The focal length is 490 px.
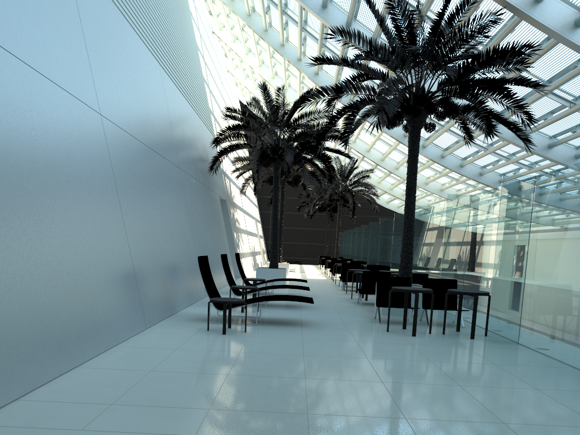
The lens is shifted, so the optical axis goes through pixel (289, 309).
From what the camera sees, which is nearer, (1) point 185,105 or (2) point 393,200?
(1) point 185,105

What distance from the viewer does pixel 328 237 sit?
135 feet

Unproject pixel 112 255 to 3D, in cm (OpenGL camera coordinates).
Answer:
(-246, 75, -687)

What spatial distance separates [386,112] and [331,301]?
5245 millimetres

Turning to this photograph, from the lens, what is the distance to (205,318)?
919 centimetres

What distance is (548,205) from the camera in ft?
23.7

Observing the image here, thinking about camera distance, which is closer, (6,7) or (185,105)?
(6,7)

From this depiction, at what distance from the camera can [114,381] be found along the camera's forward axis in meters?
4.82

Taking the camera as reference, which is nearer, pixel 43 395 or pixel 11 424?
pixel 11 424

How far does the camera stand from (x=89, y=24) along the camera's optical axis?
756 cm

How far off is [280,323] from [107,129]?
13.8 ft

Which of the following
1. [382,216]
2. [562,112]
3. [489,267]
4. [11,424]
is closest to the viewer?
[11,424]

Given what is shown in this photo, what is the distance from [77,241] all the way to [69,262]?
41cm

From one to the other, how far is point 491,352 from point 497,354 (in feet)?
0.37

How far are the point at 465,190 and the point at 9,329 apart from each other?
26.5 meters

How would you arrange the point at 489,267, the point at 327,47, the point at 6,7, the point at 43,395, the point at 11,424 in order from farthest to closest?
the point at 327,47
the point at 489,267
the point at 6,7
the point at 43,395
the point at 11,424

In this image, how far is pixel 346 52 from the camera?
61.2ft

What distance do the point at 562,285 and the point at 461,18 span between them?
8456 mm

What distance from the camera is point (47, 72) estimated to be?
580cm

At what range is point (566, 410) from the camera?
453cm

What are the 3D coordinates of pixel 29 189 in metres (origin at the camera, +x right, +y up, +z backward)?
(-2.61, 1.20, -4.93)

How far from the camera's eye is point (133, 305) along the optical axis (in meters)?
7.35

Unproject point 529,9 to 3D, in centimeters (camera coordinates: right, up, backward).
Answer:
(485, 606, -999)
